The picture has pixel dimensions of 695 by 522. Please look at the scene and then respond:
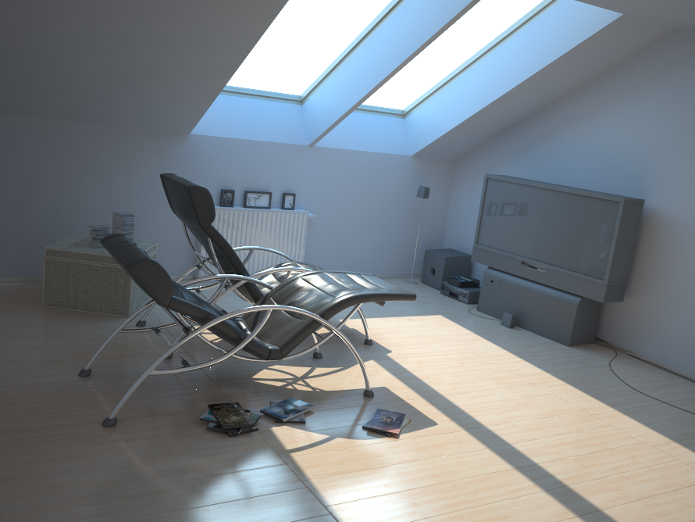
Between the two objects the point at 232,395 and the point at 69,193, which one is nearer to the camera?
the point at 232,395

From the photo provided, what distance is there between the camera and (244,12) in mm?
5055

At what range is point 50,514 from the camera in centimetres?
298

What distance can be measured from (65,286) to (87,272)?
0.23 meters

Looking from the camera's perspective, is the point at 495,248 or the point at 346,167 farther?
the point at 346,167

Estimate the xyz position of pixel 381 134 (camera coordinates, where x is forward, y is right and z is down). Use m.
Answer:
(8.18, 0.40, -1.49)

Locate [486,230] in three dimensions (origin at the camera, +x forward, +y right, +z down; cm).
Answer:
(740, 149, -33)

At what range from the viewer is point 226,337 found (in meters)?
4.19

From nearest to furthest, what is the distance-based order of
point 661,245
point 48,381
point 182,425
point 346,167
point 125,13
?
point 182,425, point 48,381, point 125,13, point 661,245, point 346,167

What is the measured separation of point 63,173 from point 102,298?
4.69 feet

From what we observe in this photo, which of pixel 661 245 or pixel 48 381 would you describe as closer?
pixel 48 381

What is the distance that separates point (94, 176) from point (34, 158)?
1.75 ft

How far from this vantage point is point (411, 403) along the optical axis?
469 centimetres

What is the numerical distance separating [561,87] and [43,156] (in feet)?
16.4

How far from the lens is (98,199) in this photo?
663cm

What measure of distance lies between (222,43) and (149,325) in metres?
2.32

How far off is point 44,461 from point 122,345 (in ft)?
5.77

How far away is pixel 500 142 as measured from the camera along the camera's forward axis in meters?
7.98

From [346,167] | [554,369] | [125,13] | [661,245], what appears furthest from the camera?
[346,167]

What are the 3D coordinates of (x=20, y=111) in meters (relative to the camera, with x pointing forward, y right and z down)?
(6.05, -2.84, -1.30)

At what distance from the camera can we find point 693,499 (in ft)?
12.5

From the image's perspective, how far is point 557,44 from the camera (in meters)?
6.37

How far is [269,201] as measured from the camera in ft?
24.5
